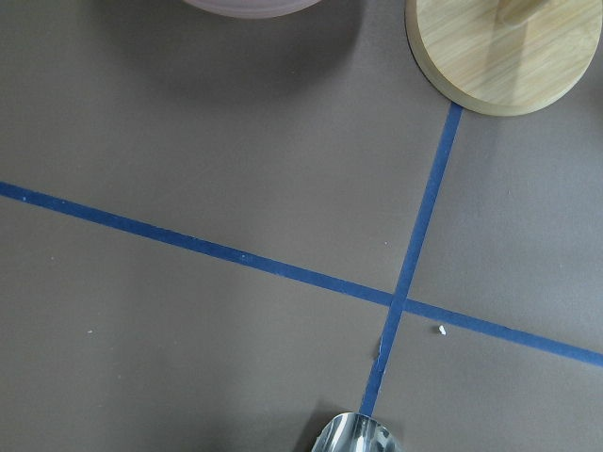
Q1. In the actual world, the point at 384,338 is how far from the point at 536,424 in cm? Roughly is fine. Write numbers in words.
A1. Fourteen centimetres.

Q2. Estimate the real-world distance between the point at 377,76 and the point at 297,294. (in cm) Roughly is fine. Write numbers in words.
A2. Eighteen centimetres.

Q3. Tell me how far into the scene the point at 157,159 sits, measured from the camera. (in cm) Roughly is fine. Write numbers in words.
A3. Thirty-two centimetres.

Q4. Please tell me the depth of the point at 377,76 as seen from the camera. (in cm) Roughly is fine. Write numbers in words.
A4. Thirty-three centimetres.

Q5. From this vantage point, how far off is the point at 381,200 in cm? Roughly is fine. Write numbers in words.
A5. Thirty-three centimetres.

